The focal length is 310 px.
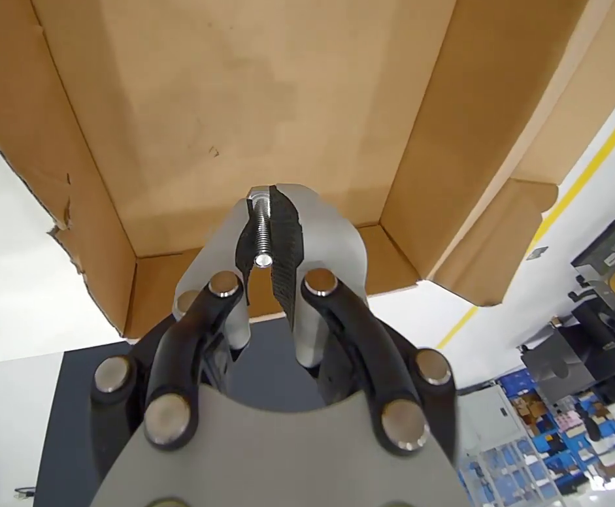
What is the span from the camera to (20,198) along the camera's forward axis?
0.17 meters

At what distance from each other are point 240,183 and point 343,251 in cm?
12.5

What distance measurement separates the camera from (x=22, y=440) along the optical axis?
2315 millimetres

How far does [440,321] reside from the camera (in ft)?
8.70

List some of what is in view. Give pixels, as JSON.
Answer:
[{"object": "threaded metal bolt", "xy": [261, 234]}]

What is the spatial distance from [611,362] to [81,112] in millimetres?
4507

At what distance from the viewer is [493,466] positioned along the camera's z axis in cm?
473.7

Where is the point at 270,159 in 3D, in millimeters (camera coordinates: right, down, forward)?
(-27, -60, 195)

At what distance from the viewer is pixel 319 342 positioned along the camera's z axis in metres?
0.09

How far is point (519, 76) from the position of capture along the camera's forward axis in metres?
0.14

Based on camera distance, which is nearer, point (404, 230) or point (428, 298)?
point (404, 230)

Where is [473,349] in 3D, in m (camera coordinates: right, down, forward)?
(1.756, 1.034, 3.588)

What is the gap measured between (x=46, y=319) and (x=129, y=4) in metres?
0.27

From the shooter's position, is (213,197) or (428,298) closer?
(213,197)

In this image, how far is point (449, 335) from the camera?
9.828 feet

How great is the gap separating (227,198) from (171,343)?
0.15 m

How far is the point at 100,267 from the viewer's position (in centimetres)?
16.3

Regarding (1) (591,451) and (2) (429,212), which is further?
(1) (591,451)
